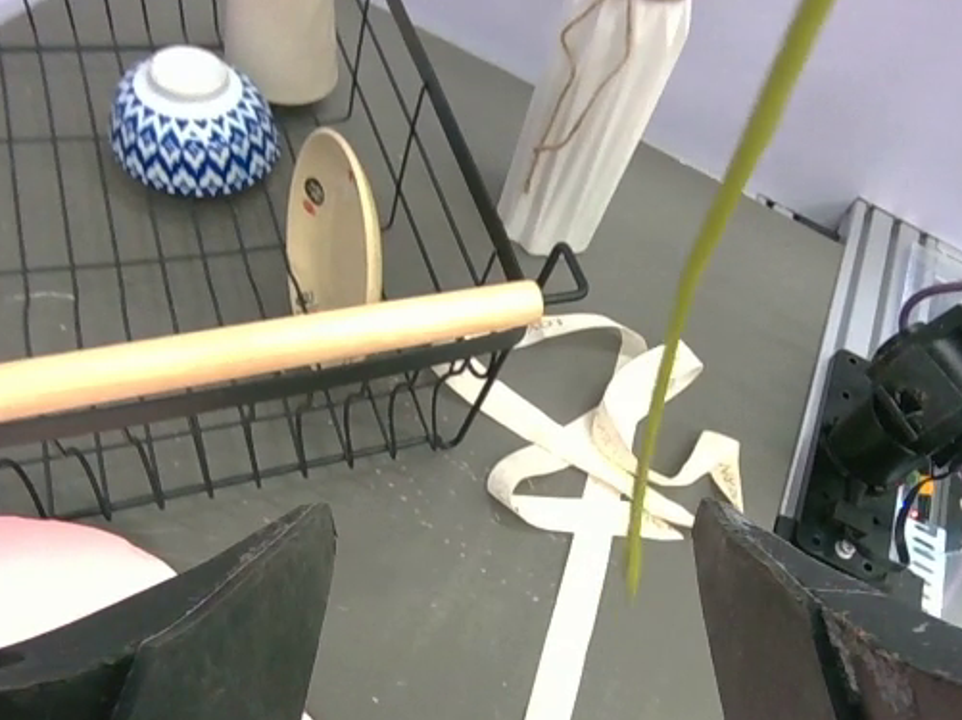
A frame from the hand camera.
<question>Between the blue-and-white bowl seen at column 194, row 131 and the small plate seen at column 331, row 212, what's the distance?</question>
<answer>4 in</answer>
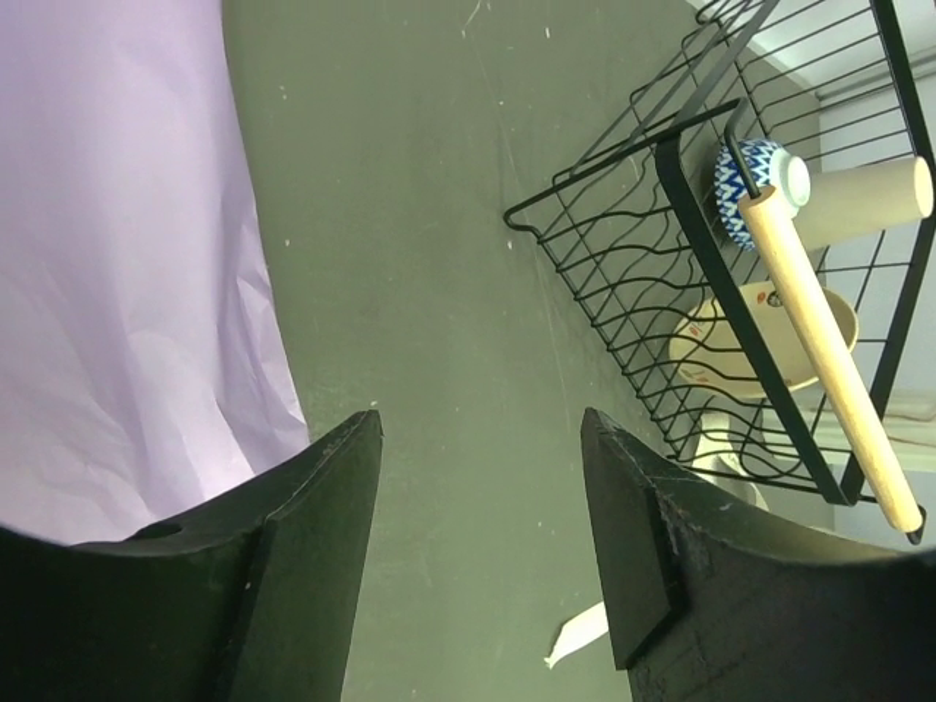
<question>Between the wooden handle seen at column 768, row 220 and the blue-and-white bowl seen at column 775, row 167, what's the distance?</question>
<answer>14 in</answer>
